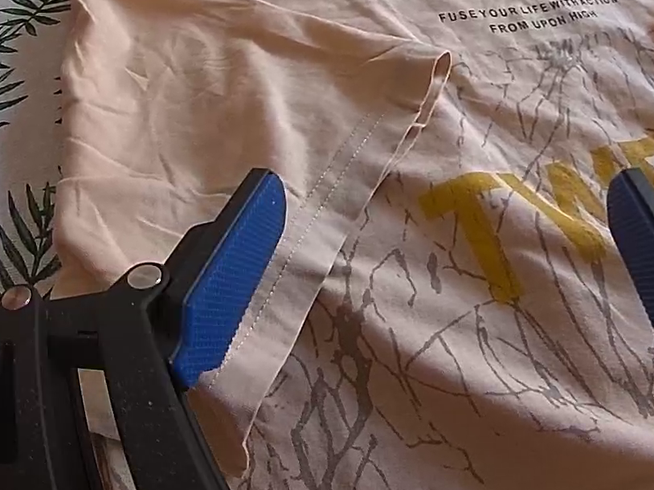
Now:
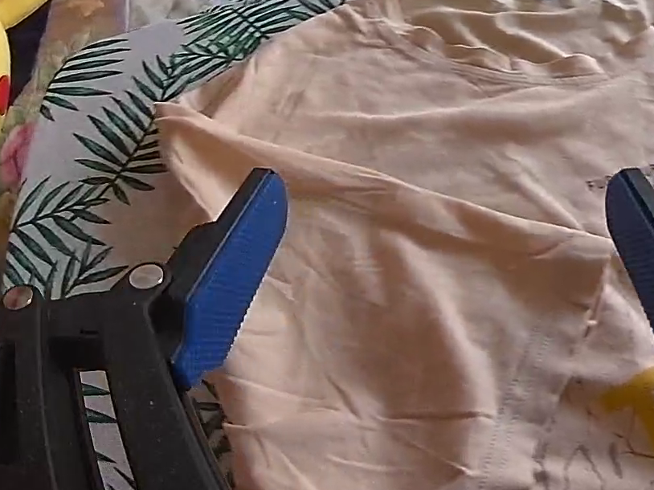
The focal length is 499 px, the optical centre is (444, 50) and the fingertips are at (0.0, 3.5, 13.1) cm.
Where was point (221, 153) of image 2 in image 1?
out of view
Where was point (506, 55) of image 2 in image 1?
out of view
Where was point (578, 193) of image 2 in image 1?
[428, 23]
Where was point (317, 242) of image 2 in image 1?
[179, 47]
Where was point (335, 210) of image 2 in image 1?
[199, 23]
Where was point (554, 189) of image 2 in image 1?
[405, 18]
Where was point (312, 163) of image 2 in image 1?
out of view
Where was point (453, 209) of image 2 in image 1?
[302, 21]
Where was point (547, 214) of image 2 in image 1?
[390, 32]
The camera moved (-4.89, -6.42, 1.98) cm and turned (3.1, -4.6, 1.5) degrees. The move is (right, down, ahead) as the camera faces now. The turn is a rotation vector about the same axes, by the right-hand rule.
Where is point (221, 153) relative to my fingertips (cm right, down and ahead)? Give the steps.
In image 1: out of view, so can't triangulate
Estimated depth ≈ 19.6 cm
Right of the camera ≈ -9.6 cm
Down from the camera ≈ 4.5 cm
Offset = (right, down, depth) - fingertips = (-9.6, 4.5, 19.6) - (0.0, 3.5, 13.1) = (-9.6, 1.0, 6.5) cm
Is that point where the fingertips would close? no
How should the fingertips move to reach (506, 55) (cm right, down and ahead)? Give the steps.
In image 1: out of view, so can't triangulate
Estimated depth ≈ 27.9 cm
Right of the camera = (x - centre x) * depth / focal length = (506 - 444) * 27.9 / 499 = 3.5 cm
Down from the camera = (y - centre y) * depth / focal length = (55 - 50) * 27.9 / 499 = 0.3 cm
Offset = (right, down, depth) - fingertips = (3.5, 0.3, 27.9) - (0.0, 3.5, 13.1) = (3.5, -3.2, 14.8) cm
Is that point where the fingertips would close? no
